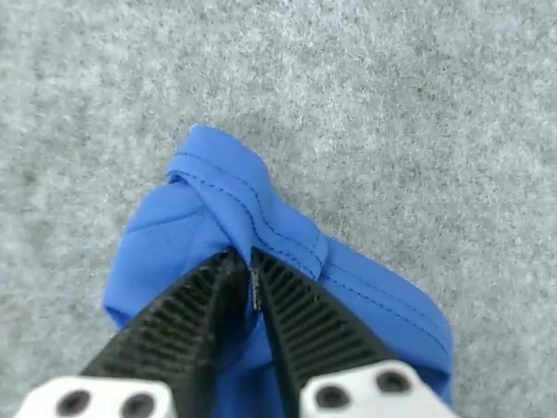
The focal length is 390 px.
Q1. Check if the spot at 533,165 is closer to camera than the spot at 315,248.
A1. no

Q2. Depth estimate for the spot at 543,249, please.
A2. It's about 177 mm away.

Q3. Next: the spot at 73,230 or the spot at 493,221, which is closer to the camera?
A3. The closer one is the spot at 73,230.

